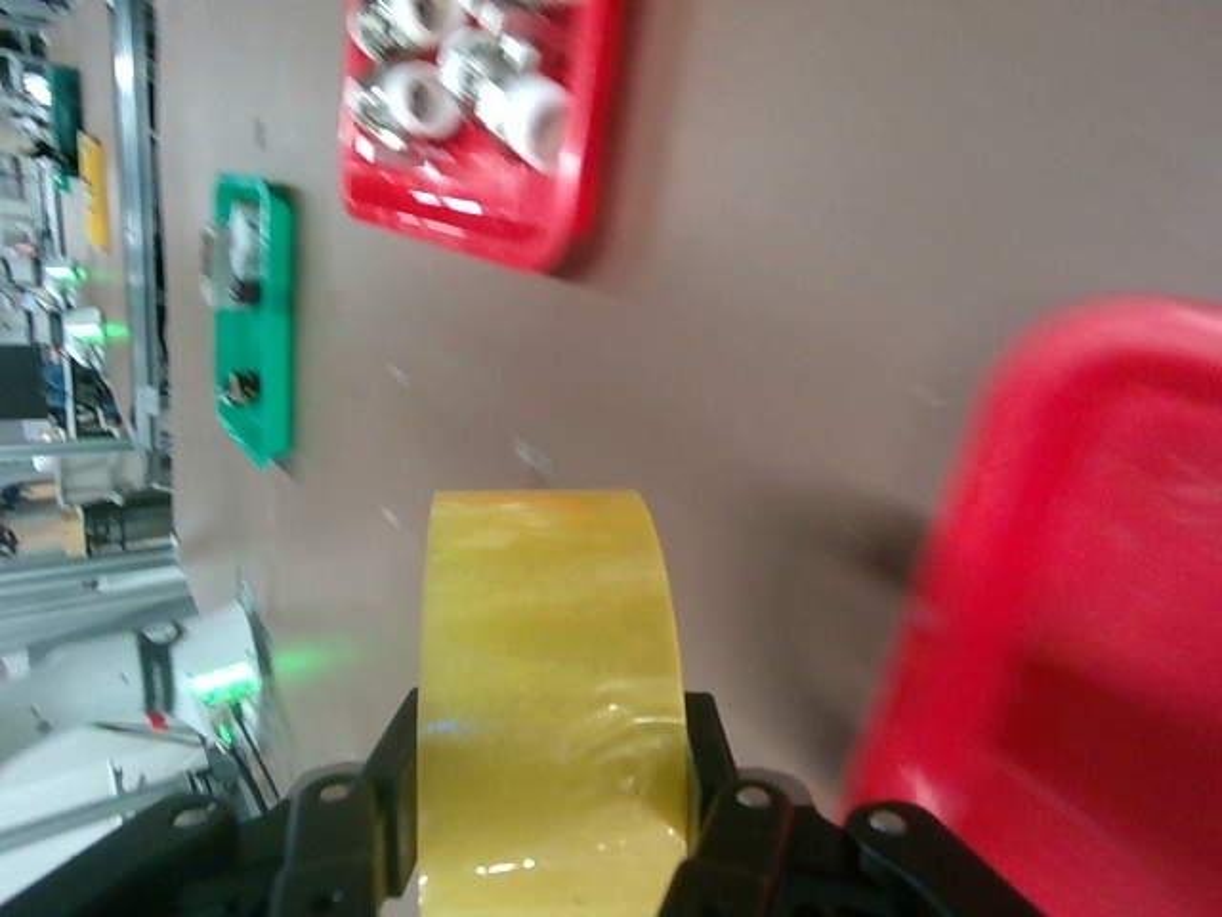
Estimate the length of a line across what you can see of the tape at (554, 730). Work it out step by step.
Physical size: about 4.6 cm
Edge pixels: (421, 703), (682, 703)
Size in the image = 682 - 421 = 261 px
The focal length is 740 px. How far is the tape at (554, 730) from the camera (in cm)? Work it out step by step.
Depth = focal length * physical size / size in the image = 740 * 4.6 / 261 = 13.0 cm
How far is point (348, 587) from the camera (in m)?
0.750
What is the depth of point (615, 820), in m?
0.125
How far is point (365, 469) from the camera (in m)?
0.684
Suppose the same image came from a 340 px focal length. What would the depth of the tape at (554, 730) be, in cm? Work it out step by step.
Depth = focal length * physical size / size in the image = 340 * 4.6 / 261 = 6.0 cm
